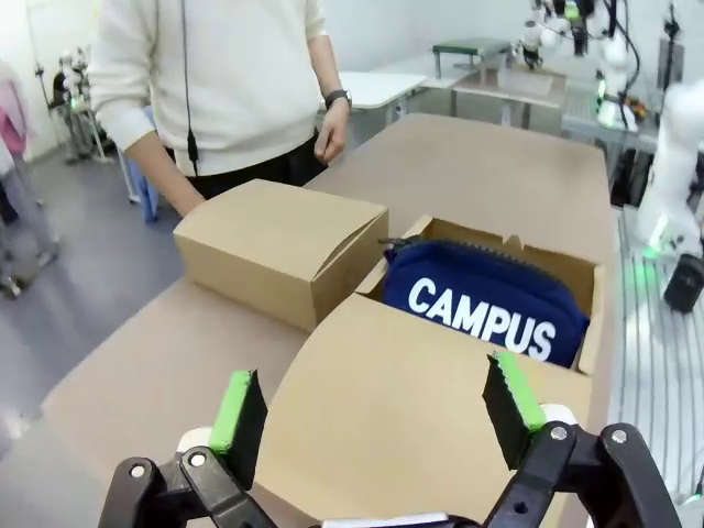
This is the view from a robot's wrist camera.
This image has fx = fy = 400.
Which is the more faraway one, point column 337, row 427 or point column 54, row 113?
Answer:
point column 54, row 113
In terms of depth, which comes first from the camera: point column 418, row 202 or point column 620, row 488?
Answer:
point column 620, row 488
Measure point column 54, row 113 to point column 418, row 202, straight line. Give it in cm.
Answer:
439.5
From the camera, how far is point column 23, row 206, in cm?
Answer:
168.8
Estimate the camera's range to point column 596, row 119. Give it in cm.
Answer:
163.0
